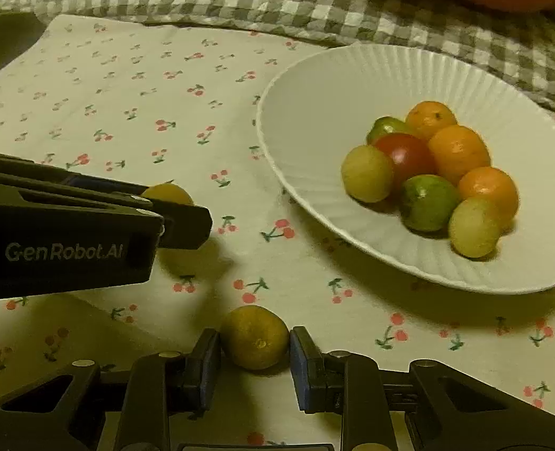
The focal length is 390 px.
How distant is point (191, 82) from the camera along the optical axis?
302mm

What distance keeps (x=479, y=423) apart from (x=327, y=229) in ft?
0.504

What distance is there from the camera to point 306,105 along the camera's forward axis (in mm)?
233

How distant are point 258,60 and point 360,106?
116mm

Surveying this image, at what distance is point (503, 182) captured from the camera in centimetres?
17.3

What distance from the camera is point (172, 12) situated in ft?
1.204

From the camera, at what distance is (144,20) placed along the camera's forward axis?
14.98 inches

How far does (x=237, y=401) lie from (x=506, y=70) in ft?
1.117

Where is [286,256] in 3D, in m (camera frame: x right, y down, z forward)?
(0.005, 0.015, 0.197)

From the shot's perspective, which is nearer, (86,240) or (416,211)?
(86,240)

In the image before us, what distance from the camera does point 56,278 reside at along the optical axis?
72 mm

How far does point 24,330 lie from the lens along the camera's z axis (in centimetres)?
16.6

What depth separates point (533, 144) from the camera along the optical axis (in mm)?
225

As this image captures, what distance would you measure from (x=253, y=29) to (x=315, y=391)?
13.73 inches

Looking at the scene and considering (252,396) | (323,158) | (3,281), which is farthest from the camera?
(323,158)

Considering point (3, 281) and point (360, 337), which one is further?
point (360, 337)

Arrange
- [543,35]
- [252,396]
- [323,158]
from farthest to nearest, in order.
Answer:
1. [543,35]
2. [323,158]
3. [252,396]

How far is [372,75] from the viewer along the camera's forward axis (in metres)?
0.262

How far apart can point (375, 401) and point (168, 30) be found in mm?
407

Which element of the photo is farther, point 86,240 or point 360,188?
point 360,188

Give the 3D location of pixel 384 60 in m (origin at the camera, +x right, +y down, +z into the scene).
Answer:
(0.080, -0.122, 0.267)

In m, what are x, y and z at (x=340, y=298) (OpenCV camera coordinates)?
(0.030, 0.034, 0.182)

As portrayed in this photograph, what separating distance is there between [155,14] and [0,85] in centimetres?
18.5
